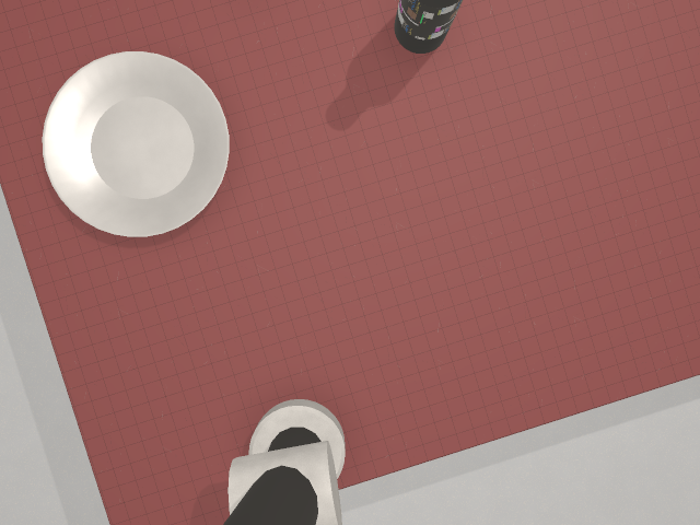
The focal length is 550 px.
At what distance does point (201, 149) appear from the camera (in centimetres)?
61.1

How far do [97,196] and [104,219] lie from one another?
2.9cm

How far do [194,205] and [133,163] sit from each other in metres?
0.086

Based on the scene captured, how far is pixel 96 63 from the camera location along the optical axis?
594mm

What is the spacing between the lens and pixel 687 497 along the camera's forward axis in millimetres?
1301

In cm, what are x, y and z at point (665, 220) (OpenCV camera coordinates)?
(36.0, -4.8, 62.7)

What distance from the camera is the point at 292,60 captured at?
0.619 m

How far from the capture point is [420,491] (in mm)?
1292

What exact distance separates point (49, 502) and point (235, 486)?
1078 mm

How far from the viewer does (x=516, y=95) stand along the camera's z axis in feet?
2.043

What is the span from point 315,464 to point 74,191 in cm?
38.8

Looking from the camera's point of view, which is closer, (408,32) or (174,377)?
(408,32)

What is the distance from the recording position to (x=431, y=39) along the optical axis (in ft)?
1.910

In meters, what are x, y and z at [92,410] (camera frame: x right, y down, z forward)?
(-0.288, 0.166, 0.620)

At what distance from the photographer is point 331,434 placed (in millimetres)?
589
